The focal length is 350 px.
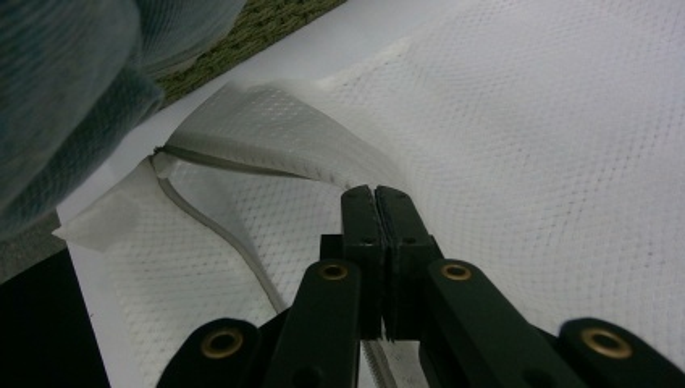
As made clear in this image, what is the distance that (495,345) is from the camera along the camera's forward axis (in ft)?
0.168

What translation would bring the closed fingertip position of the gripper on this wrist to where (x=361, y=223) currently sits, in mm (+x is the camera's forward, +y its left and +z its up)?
(-24, 4, -1)

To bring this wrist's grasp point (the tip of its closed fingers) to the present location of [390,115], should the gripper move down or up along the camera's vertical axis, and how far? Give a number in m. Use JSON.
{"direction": "up", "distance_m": 0.066}

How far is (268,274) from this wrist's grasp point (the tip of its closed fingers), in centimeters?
13.0

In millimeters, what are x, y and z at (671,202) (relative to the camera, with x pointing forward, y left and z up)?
(208, -197, -6)

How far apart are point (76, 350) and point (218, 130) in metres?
0.184

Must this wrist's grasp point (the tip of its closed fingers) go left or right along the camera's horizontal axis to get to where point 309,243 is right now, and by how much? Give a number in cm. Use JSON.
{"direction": "left", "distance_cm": 3.0}

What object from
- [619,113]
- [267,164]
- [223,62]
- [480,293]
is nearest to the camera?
[480,293]

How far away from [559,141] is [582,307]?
11.0 cm

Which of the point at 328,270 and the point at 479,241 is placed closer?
the point at 328,270

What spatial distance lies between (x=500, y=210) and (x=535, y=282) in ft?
0.152

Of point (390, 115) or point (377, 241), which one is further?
point (390, 115)

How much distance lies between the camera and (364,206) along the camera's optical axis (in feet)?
0.320

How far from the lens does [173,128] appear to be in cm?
29.4

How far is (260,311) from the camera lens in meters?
0.211

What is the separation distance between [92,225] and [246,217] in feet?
0.351

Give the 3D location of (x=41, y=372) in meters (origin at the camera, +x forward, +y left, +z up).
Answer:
(0.231, 0.198, -0.118)

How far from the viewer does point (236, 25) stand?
0.293m

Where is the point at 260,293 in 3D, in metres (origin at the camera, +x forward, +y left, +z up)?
(0.216, 0.050, -0.062)

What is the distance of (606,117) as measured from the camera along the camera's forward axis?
9.48 inches

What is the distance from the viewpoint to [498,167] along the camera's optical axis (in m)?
0.235

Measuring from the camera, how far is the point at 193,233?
0.798 feet

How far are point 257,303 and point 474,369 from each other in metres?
0.183

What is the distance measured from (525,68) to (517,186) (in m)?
0.106

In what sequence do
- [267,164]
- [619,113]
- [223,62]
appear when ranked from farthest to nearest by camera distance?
[223,62]
[619,113]
[267,164]

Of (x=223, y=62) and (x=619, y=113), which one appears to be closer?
(x=619, y=113)

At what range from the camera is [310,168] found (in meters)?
0.172
